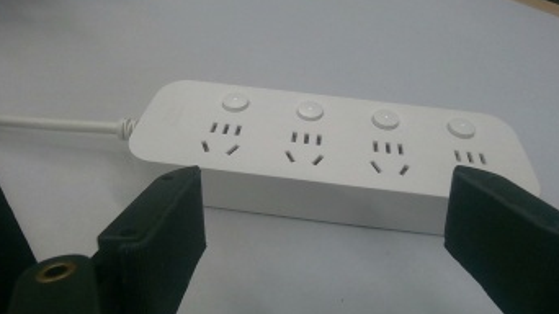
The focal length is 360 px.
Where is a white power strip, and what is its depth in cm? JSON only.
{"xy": [327, 159], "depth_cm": 17.2}
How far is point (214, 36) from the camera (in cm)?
31.0
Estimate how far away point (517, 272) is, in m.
0.07
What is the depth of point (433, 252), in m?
0.18
